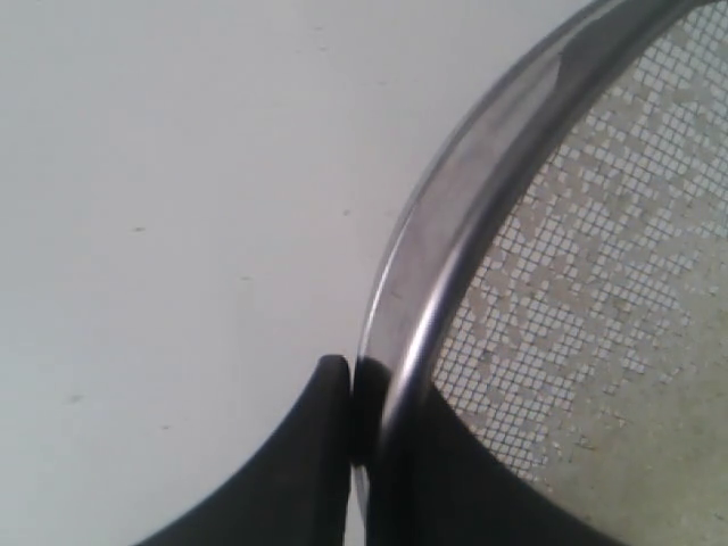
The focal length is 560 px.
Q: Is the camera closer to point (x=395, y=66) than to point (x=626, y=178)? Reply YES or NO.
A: NO.
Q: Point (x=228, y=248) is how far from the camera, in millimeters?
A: 252mm.
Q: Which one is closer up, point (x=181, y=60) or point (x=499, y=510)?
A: Point (x=499, y=510).
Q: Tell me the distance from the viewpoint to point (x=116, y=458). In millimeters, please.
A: 230mm.
